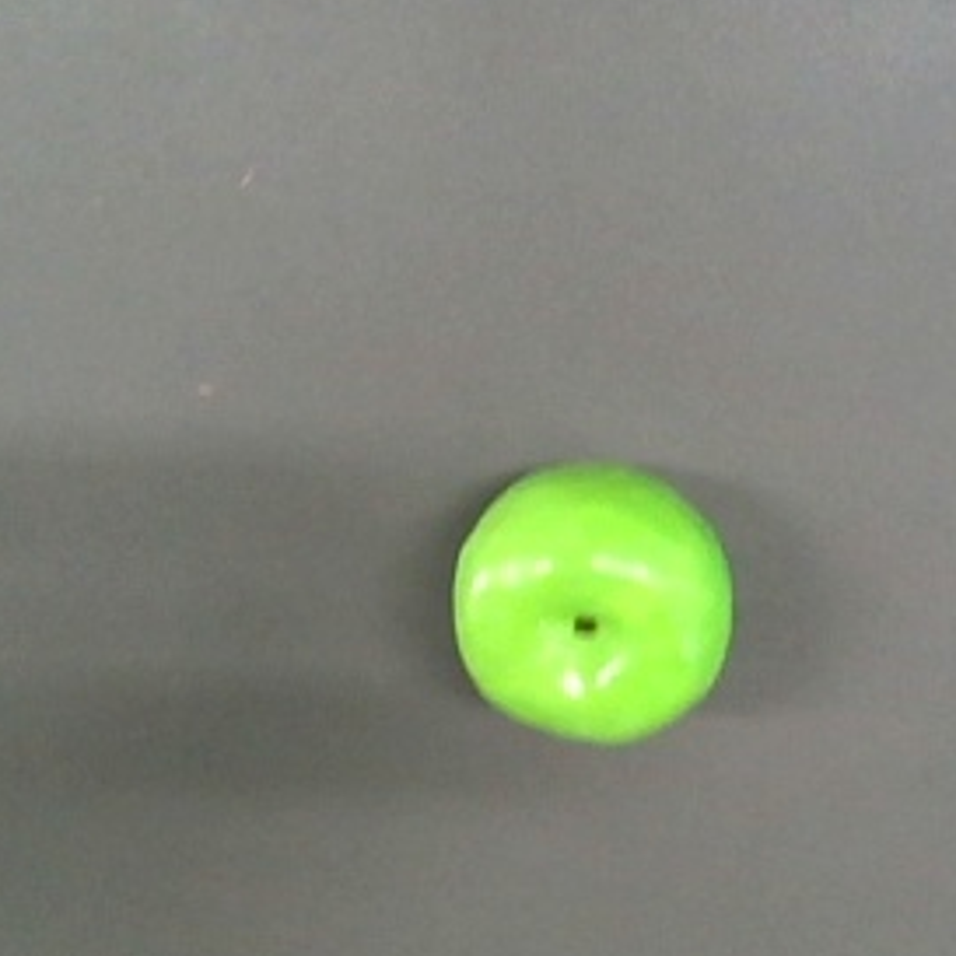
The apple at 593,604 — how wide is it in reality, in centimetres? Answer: 7.4 centimetres
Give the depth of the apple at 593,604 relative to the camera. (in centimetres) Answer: 34.5 centimetres
